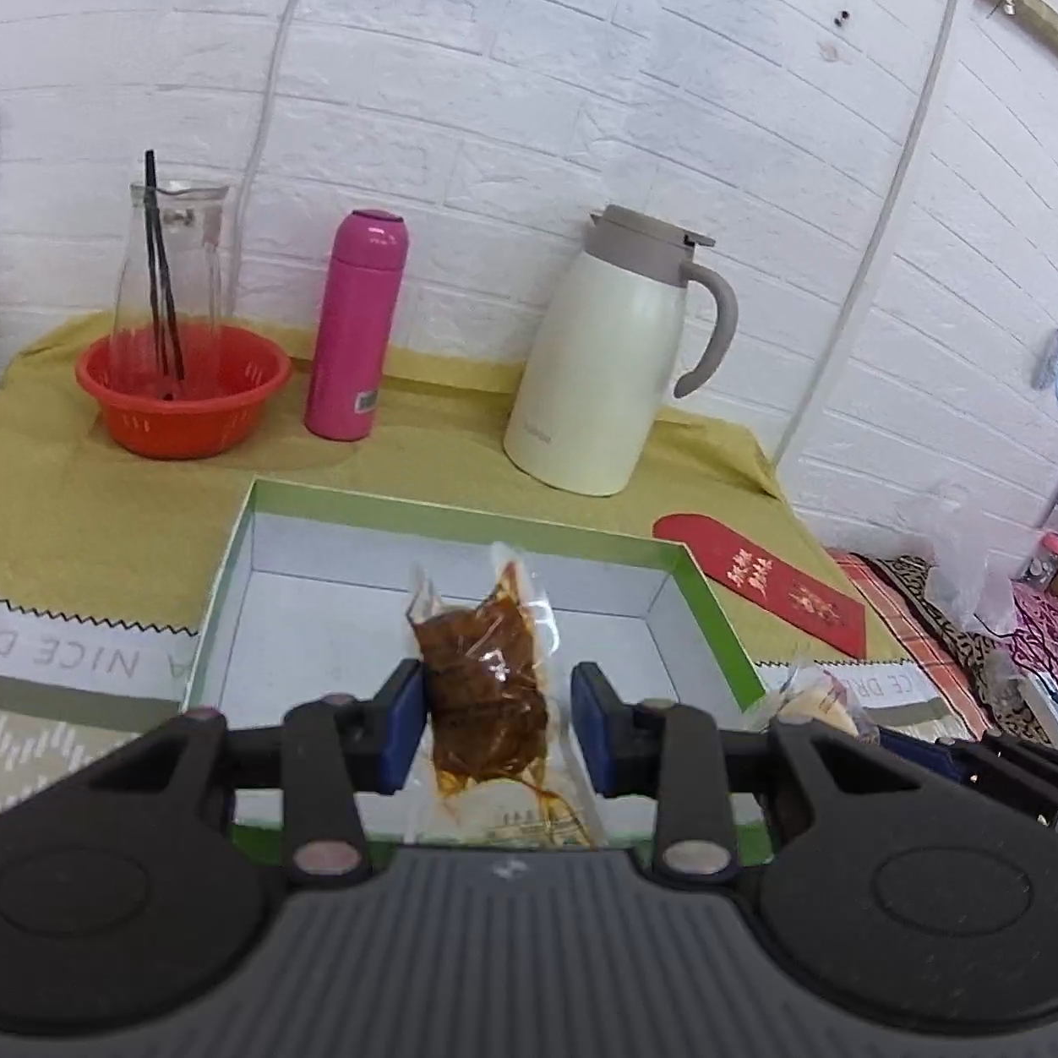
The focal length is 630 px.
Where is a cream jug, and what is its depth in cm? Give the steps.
Position in the image: (606, 357)
Edge pixels: (540, 321), (693, 391)
Size in pixels = sqrt((693 - 540)^2 + (391 - 321)^2) = 168 px
True size ≈ 15.0 cm
Depth = focal length * true size / size in pixels = 630 * 15.0 / 168 = 56.2 cm
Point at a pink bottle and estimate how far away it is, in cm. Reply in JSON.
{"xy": [357, 328], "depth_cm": 49.6}
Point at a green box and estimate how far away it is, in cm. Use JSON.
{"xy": [716, 611], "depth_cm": 36.8}
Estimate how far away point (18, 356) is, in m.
0.48
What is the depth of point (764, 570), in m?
0.56
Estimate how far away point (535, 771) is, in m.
0.13
